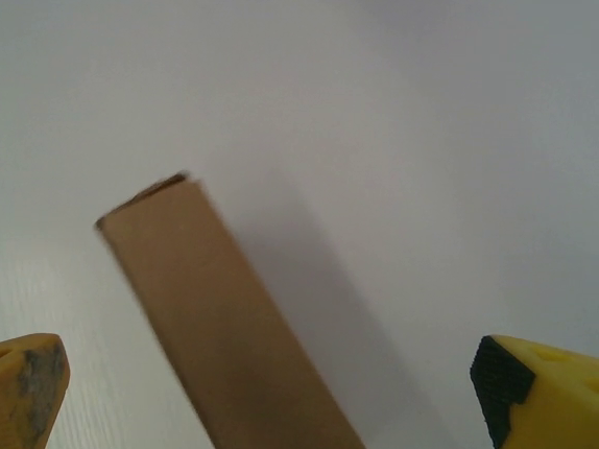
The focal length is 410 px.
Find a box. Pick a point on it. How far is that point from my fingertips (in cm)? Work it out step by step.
Where the fingertips would meet: pixel (271, 358), depth ~ 9.4 cm
Box: pixel (259, 397), depth ~ 13.7 cm
Ahead = object depth - fingertip depth = 13.7 - 9.4 = 4.3 cm
Right of the fingertips ~ -0.4 cm
Down from the fingertips ~ 3.0 cm
Distance = sqrt(ahead**2 + right**2 + down**2) = sqrt(4.3**2 + (-0.4)**2 + 3.0**2) = 5.3 cm
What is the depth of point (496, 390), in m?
0.086
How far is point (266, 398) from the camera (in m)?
0.137
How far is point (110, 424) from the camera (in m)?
0.228
